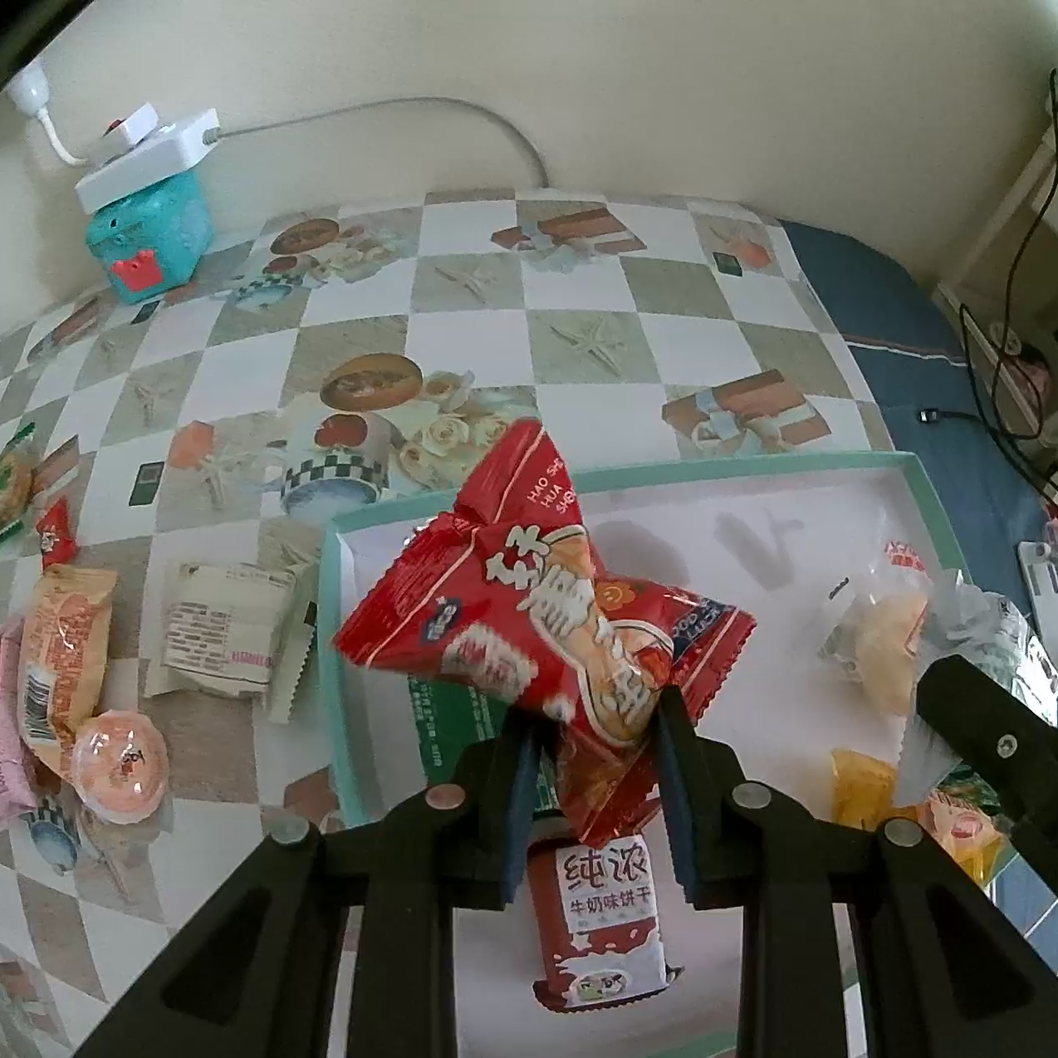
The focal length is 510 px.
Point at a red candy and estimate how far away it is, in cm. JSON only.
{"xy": [499, 597], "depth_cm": 9.7}
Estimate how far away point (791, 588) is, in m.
0.224
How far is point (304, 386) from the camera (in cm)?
22.1
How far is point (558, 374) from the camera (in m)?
0.247
